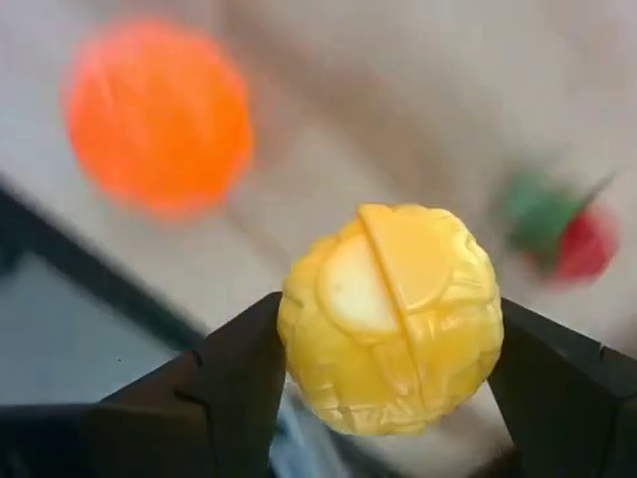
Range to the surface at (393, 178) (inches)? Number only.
6.2
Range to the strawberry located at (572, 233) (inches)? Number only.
5.3
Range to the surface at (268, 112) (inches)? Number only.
6.0
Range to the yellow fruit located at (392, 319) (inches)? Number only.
3.0
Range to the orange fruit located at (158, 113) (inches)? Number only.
4.8
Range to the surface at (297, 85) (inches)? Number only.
5.8
